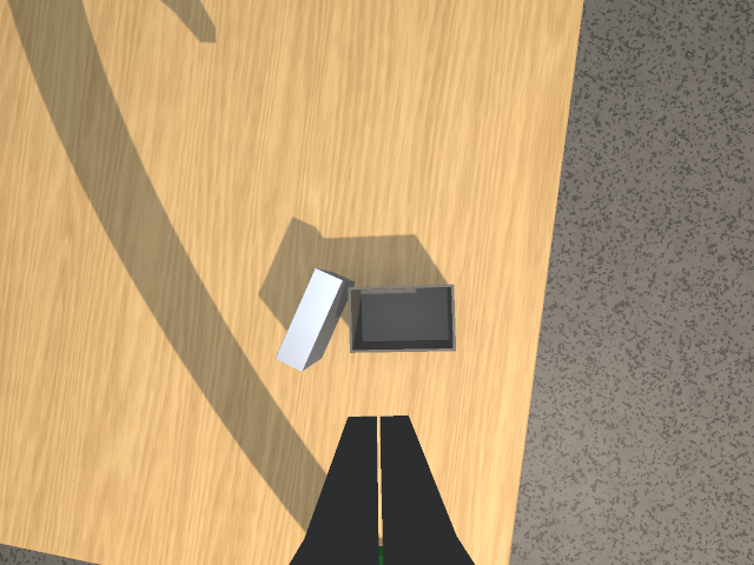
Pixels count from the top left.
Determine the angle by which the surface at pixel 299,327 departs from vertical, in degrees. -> 90°.
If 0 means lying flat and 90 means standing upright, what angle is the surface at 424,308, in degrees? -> 0°.
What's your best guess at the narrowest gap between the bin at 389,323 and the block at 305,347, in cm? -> 0.6 centimetres.
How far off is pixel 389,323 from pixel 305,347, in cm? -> 11.0 centimetres.
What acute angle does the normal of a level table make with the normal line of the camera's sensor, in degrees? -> 6°.
